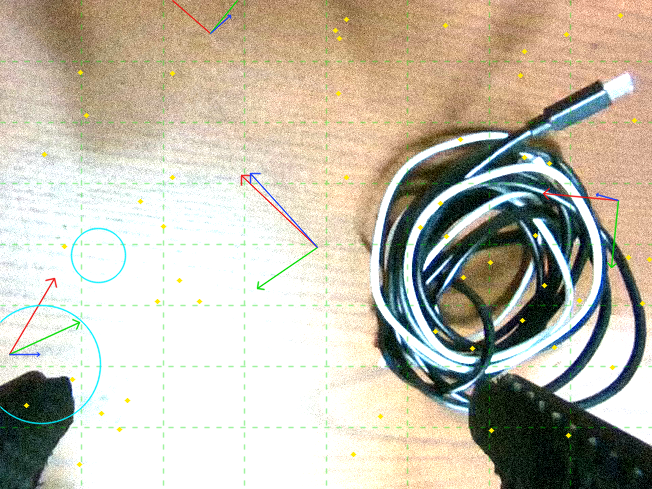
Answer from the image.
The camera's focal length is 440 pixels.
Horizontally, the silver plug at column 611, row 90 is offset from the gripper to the right.
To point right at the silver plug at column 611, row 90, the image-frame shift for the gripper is up.
